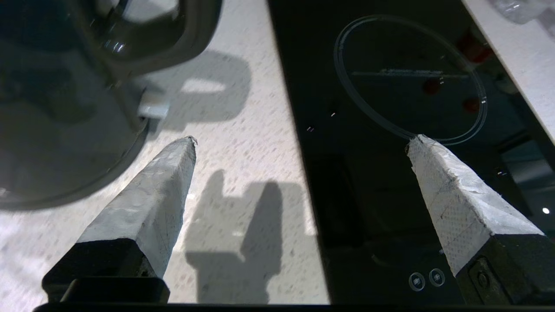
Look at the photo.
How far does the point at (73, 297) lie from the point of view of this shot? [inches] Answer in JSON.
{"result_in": 2.3}
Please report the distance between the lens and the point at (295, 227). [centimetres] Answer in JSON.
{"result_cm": 22.2}
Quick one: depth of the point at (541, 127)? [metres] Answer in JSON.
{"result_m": 0.342}
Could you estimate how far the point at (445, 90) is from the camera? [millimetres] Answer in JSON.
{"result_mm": 329}
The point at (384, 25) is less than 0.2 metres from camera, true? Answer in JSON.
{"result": false}
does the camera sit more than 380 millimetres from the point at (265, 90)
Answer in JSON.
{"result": false}
